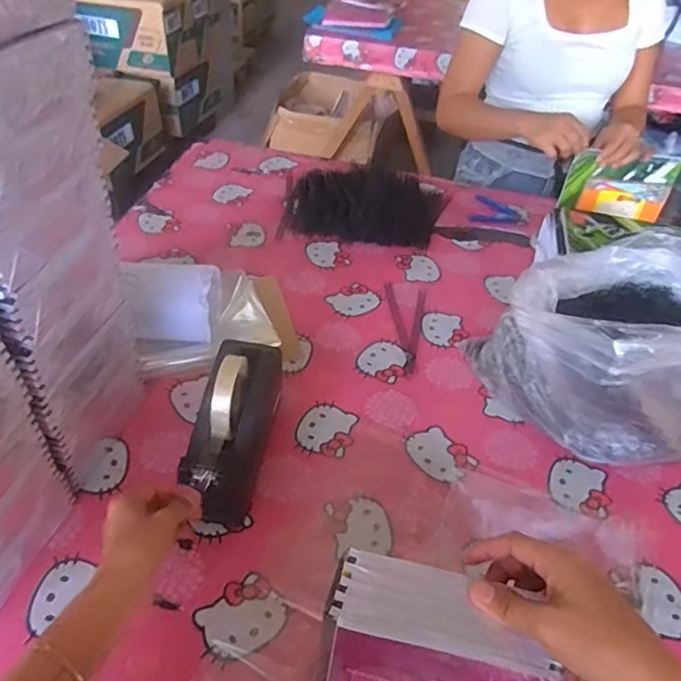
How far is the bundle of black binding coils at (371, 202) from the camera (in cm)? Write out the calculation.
Edges: (286, 196), (440, 214)
Physical size across the line of sight: about 30.1 cm
Apparent size = sqrt((440 - 286)^2 + (214 - 196)^2) = 155 px
Focal length: about 580 px
Depth = focal length * physical size / apparent size = 580 * 30.1 / 155 = 112.6 cm
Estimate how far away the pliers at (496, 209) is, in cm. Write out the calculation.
Edges: (475, 199), (528, 215)
Physical size across the line of sight: about 11.1 cm
Apparent size = sqrt((528 - 475)^2 + (215 - 199)^2) = 55 px
Depth = focal length * physical size / apparent size = 580 * 11.1 / 55 = 117.1 cm
